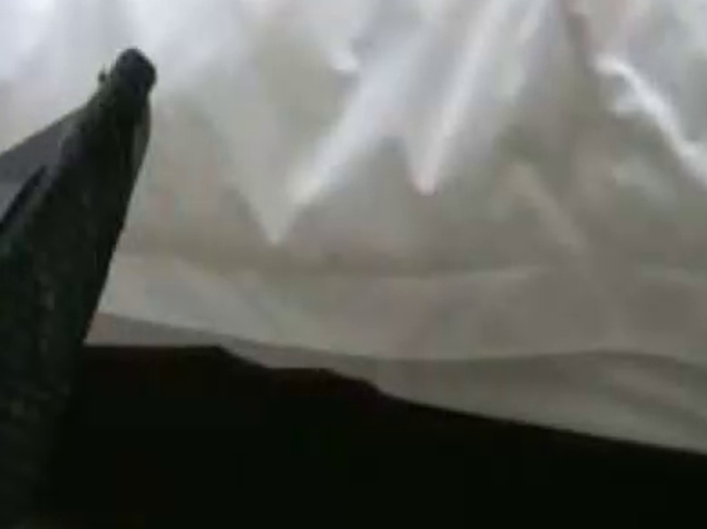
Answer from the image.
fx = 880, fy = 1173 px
Compute the norm of the vector from the surface at [443, 423] to the surface at [323, 336]. In inches, please. No need to be exact.
=> around 4in
Which one is farther, camera-wise: the surface at [450, 113] or the surface at [443, 423]?
=> the surface at [443, 423]
Depth estimate for the surface at [633, 35], please. In inches, please. No need to be exact.
=> around 16in
Work out how far the surface at [639, 406] is from the camera's viewpoint. In inches, please. No need to be exact.
=> around 18in
distance from camera to the surface at [323, 336] in inches? No need to be exact.
=> around 19in
distance from camera to the surface at [227, 221] in inches? No need to be exact.
=> around 20in
What's the depth to the surface at [145, 499] in inches? No need to be exact.
=> around 27in
How far is the surface at [639, 406] away from the surface at [227, 221] in inches? No need to be exact.
=> around 9in
